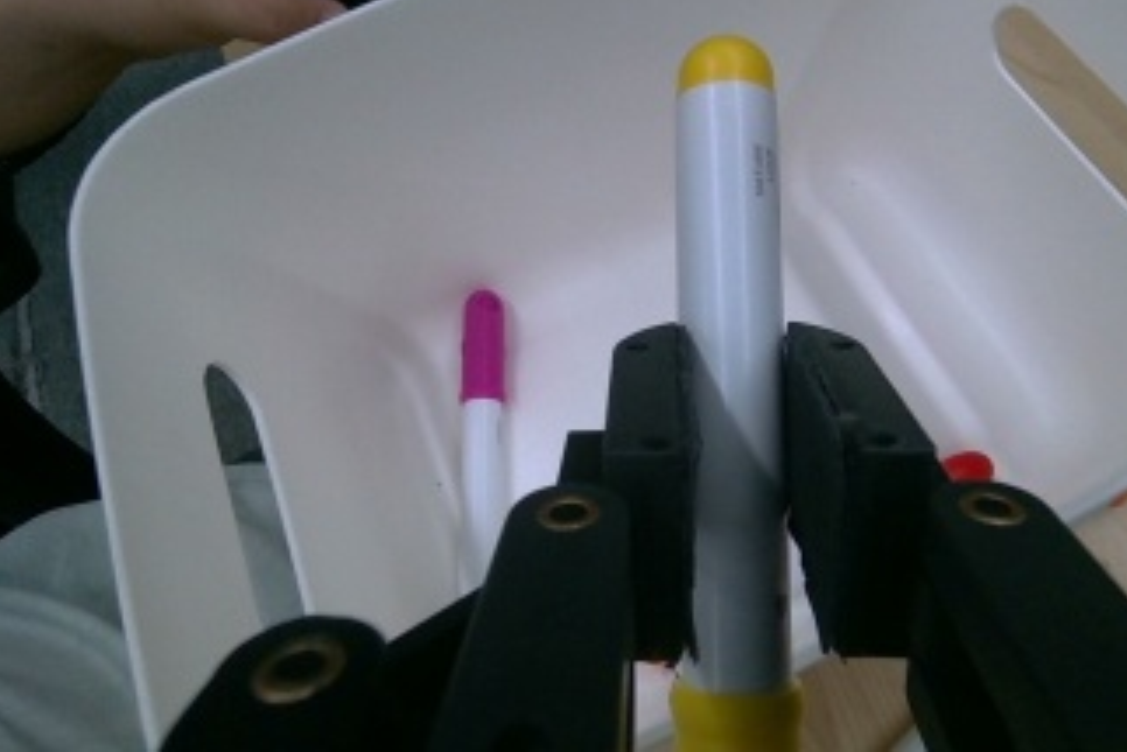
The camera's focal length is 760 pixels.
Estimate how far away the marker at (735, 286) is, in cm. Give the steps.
Actual size ≈ 9.3 cm
Edge pixels: (735, 36), (735, 701)
Apparent size = 701 - 36 = 665 px
Depth = focal length × actual size / apparent size = 760 × 9.3 / 665 = 10.6 cm
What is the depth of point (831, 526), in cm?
7.8
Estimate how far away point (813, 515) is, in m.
0.08
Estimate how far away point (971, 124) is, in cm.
25.5
